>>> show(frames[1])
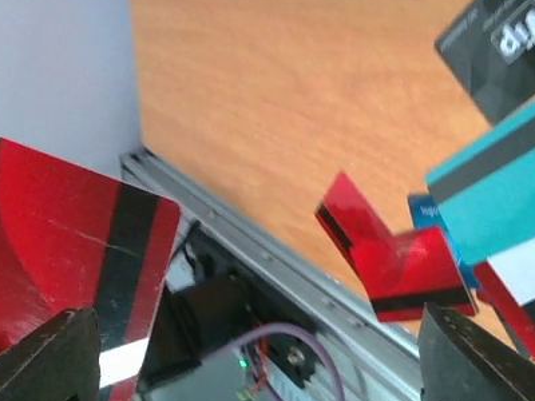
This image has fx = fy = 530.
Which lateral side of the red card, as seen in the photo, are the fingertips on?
Right.
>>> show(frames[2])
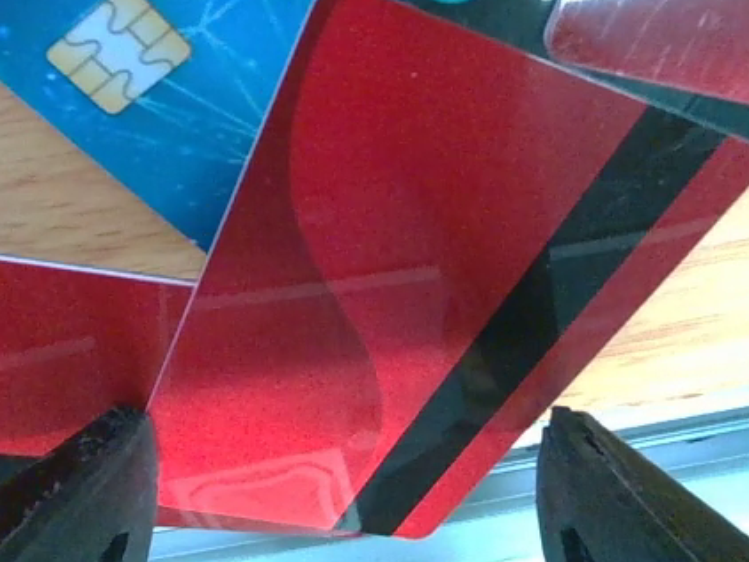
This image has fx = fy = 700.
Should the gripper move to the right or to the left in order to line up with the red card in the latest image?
Right.
